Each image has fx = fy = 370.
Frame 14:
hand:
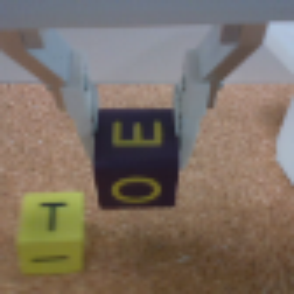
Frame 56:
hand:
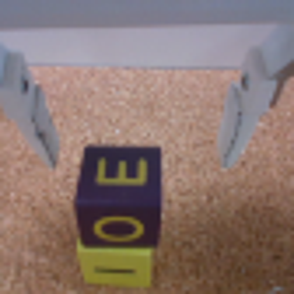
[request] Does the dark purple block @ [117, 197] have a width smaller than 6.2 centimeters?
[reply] Yep
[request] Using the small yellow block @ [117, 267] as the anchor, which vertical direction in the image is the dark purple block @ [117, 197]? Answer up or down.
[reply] Up
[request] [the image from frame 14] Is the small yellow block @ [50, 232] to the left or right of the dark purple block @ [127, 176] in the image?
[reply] Left
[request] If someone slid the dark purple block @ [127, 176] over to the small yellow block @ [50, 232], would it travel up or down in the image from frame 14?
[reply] Down
